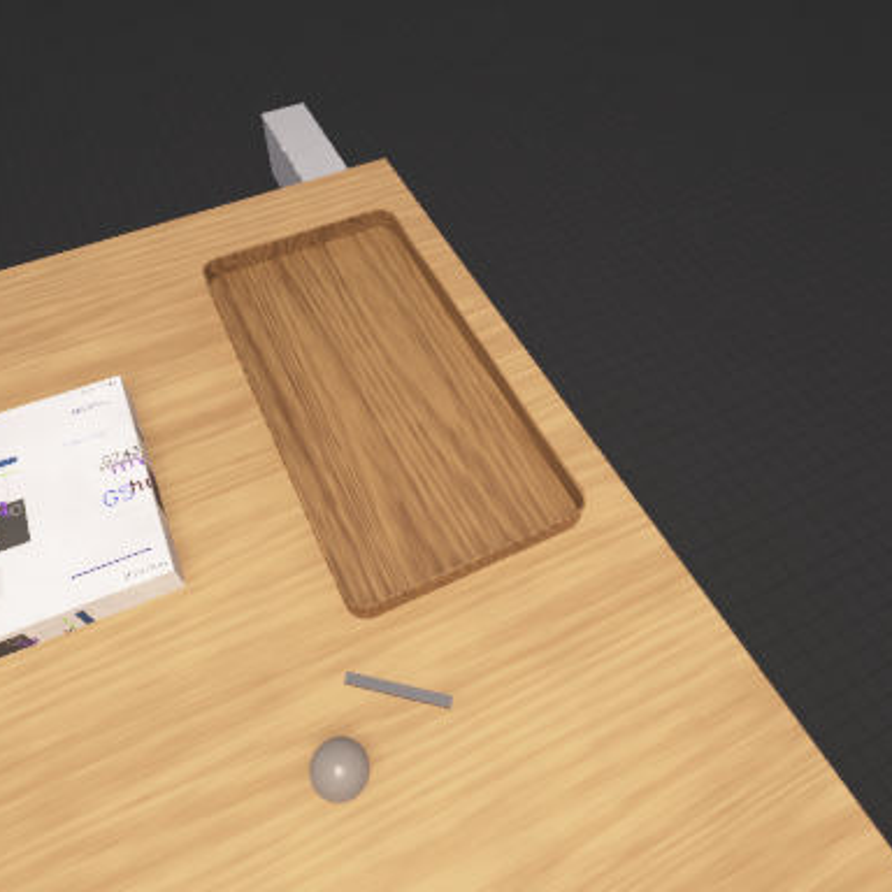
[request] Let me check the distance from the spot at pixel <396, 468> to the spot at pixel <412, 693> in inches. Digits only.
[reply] 7
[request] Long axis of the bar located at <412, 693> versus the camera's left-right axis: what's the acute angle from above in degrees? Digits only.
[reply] 11
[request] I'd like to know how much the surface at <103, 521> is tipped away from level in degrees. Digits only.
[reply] 0
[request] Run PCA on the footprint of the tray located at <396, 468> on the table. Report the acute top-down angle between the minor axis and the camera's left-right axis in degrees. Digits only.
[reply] 30
